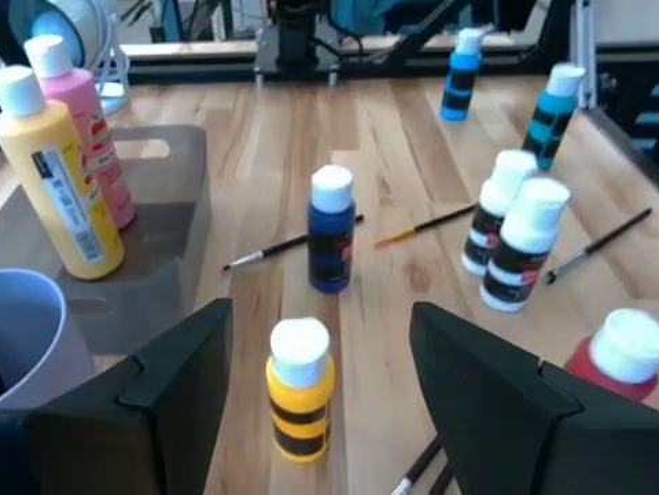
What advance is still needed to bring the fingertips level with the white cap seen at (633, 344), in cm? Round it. 7 cm
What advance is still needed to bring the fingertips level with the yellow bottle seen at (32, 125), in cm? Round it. 20 cm
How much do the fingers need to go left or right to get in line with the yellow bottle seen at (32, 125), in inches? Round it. Left 7 in
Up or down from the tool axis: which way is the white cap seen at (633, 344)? Down
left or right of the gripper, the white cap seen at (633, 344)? Right
